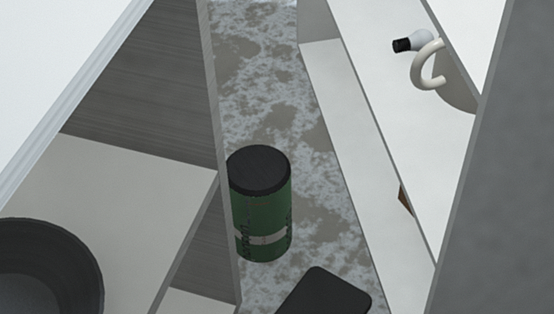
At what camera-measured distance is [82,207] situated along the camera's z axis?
1.732 feet

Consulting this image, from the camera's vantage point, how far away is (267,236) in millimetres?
716

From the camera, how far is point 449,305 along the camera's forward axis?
0.571m

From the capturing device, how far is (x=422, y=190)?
57.9 centimetres

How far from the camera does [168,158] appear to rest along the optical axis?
1.829 feet

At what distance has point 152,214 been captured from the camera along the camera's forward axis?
52.2cm

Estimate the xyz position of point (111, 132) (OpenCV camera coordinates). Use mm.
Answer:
(-130, -19, 556)

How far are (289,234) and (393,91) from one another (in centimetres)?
19.1

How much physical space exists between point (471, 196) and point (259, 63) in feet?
1.798

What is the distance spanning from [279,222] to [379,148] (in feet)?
0.645

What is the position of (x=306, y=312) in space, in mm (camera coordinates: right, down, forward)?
(29, 155, 705)

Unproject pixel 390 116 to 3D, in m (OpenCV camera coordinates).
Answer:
(0.102, -0.037, 0.636)

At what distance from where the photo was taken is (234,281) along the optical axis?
2.213ft

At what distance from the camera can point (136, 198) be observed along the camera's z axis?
0.532 metres

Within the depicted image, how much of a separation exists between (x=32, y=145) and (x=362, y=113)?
0.627 metres

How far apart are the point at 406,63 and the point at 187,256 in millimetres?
278

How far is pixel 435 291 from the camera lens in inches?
21.57

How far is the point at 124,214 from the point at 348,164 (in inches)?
14.38
